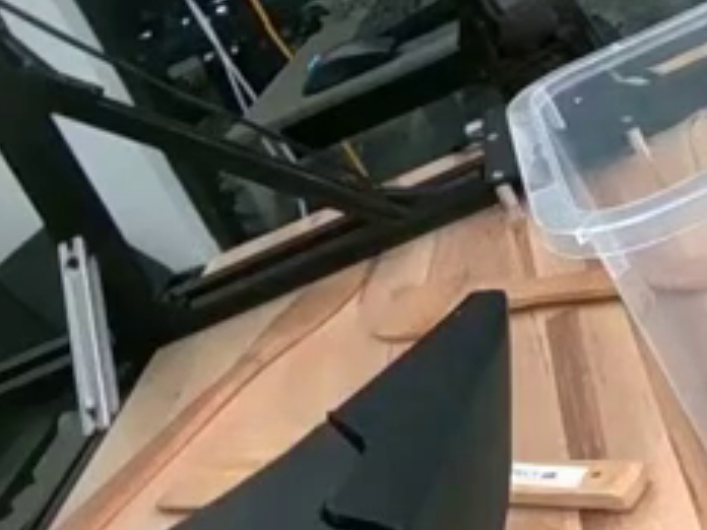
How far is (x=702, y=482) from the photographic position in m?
0.369

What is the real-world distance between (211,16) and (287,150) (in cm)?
311.2

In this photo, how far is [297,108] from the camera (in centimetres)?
128.2

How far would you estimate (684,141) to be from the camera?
1.318 ft

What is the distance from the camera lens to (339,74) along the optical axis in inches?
50.11

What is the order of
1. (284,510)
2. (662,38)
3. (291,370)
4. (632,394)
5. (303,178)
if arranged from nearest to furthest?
(284,510) < (662,38) < (632,394) < (291,370) < (303,178)

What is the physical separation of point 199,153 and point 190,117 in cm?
8.5

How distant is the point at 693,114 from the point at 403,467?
366 mm

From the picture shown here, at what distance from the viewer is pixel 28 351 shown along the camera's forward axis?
95.9cm

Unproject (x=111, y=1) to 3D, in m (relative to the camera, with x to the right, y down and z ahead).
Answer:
(-0.898, -1.003, 3.883)

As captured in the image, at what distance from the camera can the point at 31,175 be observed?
810 mm

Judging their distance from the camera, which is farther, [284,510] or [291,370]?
[291,370]

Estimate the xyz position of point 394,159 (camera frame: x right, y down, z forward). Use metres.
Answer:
(0.054, -0.133, 1.252)

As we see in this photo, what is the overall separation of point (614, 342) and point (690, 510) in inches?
5.80

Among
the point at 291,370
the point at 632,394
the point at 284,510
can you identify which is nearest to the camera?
the point at 284,510

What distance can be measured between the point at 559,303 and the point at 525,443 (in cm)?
13.3

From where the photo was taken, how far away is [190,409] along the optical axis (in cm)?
71.8

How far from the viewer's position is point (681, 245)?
0.793ft

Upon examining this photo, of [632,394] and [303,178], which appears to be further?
[303,178]

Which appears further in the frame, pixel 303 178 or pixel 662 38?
pixel 303 178

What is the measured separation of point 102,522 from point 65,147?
309 mm

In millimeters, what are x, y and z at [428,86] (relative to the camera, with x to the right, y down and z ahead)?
(95, -224, 1232)

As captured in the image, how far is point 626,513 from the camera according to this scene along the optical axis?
378 mm
